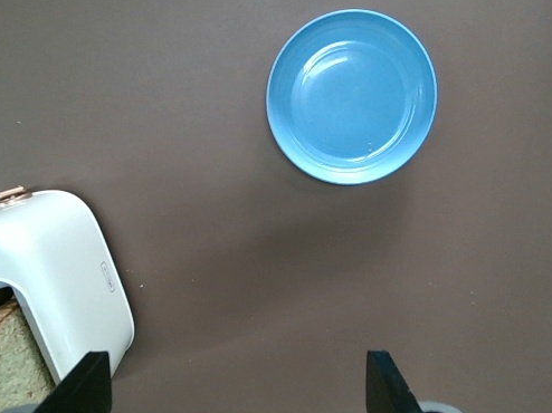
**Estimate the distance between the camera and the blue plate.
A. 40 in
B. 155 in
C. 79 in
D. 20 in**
D.

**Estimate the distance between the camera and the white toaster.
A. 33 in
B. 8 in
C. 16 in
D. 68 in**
C.

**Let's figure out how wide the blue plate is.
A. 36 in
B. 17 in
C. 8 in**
C.

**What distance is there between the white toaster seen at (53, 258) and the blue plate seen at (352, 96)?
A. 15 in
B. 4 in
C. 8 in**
A.

